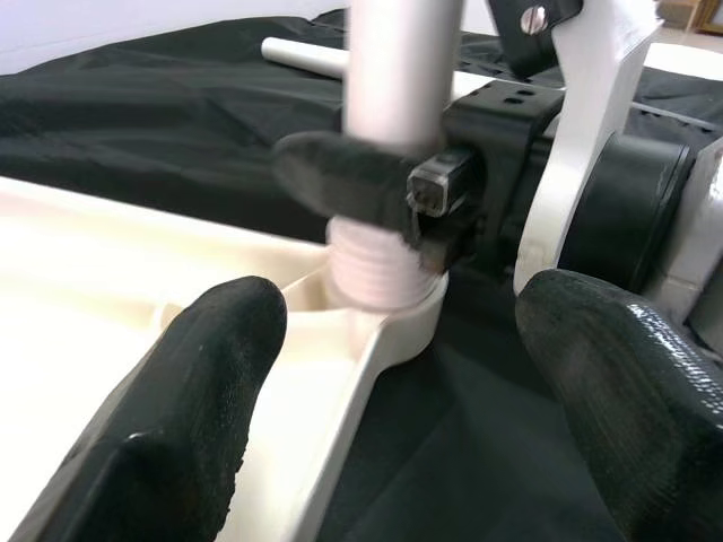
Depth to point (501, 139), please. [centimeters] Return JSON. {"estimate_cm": 12.0}
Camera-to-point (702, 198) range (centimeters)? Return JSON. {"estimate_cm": 10.3}
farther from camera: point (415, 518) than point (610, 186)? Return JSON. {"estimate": true}
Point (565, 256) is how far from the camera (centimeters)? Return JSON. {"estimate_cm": 12.3}
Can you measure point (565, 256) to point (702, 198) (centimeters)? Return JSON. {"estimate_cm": 3.3}
